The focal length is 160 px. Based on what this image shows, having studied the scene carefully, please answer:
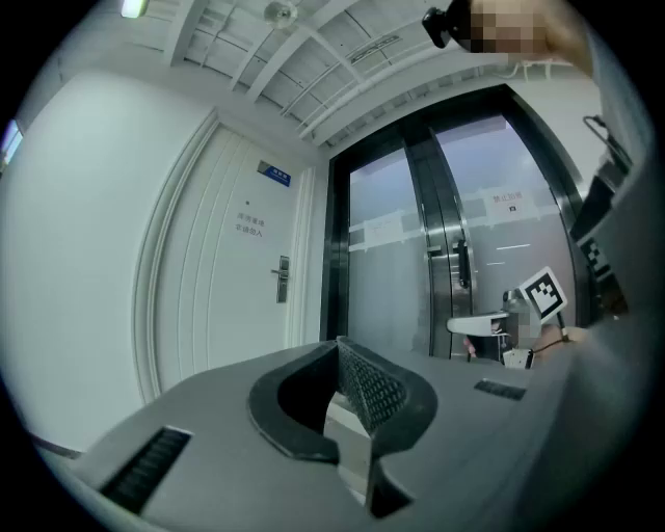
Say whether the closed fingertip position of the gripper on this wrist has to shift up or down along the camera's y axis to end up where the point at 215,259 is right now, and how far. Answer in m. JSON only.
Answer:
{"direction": "up", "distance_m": 0.082}

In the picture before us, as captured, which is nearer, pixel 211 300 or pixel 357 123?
pixel 211 300

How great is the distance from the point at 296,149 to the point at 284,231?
0.879 meters

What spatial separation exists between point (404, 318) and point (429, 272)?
339 millimetres

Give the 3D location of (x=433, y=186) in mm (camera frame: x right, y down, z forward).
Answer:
(699, -549, 926)

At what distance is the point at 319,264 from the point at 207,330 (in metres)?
0.951

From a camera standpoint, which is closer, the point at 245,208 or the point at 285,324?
the point at 245,208

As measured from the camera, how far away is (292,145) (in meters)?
1.262

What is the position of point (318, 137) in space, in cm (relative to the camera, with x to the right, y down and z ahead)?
(-17.8, -141.0, 145.2)

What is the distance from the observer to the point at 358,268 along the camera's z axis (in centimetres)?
129.3

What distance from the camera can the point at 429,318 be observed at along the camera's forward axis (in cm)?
81.9

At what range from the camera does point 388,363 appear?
71 millimetres

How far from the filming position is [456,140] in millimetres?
841

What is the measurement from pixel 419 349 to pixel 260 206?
1435mm

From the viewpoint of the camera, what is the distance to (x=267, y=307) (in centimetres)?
98.3

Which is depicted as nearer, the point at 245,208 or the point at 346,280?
the point at 245,208

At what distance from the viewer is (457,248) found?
77.1 centimetres

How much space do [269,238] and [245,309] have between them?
1.665 feet

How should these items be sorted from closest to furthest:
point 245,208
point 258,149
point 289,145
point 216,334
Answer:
1. point 216,334
2. point 245,208
3. point 258,149
4. point 289,145

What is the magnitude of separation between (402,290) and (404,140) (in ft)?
4.261

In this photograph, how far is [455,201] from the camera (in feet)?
2.669

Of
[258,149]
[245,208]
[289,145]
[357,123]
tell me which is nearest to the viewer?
[245,208]

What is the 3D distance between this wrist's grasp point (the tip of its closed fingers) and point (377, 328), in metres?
1.088

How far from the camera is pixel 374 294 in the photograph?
1.149 m

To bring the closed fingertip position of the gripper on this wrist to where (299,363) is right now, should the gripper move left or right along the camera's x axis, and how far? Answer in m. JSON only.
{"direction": "left", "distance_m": 0.026}

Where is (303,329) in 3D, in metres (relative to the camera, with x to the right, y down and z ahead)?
(-0.233, 0.501, 1.126)

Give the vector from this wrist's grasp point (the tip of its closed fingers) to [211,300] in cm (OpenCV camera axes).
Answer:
(-69.5, 15.1, 61.9)
